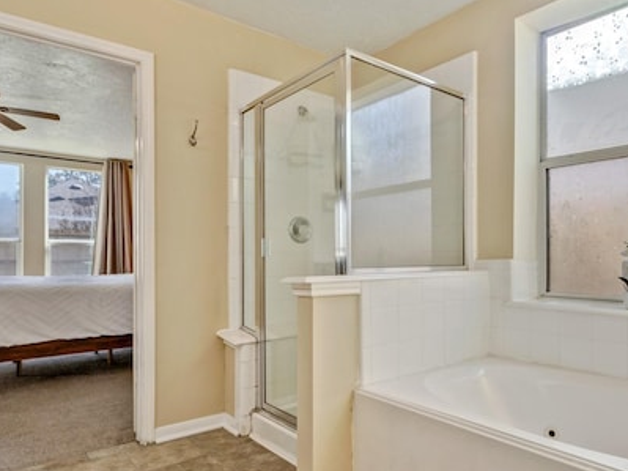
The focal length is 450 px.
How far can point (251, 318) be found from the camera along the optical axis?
2.85 metres

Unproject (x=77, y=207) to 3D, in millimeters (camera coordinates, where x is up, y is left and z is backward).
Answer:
(372, 3222, -6955)

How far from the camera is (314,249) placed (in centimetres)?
241

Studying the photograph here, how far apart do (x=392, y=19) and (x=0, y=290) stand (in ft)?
11.7

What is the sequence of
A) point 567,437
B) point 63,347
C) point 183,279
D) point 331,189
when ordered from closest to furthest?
1. point 567,437
2. point 331,189
3. point 183,279
4. point 63,347

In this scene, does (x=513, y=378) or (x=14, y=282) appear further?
(x=14, y=282)

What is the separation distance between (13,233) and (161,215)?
4796 mm

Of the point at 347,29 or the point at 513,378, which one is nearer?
the point at 513,378

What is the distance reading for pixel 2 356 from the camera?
387 centimetres

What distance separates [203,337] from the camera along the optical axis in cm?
283

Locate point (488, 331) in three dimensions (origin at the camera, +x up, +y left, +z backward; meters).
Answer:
(-0.53, -0.97, -2.33)

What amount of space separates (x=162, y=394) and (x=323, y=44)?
2.47 m

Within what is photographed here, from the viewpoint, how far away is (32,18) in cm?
245

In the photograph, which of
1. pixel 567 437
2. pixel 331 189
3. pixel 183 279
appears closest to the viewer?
pixel 567 437

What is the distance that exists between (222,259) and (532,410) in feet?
6.44

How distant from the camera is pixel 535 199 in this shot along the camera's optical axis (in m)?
2.34

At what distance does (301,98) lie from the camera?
8.32ft

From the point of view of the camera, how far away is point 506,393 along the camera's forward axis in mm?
1927

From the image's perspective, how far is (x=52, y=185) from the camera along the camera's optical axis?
22.2ft

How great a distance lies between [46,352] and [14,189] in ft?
11.0

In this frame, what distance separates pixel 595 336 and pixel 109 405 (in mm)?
3167

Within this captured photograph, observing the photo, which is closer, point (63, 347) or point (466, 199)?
point (466, 199)

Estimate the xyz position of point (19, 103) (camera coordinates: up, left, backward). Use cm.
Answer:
(121, 267, -476)
